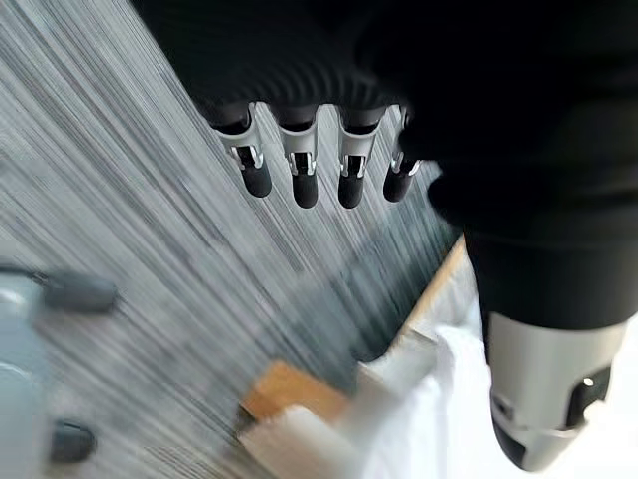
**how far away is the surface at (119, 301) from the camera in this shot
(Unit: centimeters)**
55 cm

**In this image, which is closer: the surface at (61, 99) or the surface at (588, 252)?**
The surface at (588, 252)

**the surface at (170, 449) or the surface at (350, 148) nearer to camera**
The surface at (350, 148)

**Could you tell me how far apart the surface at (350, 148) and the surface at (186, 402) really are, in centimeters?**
66 cm

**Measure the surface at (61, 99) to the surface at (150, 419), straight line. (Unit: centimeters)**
57 cm

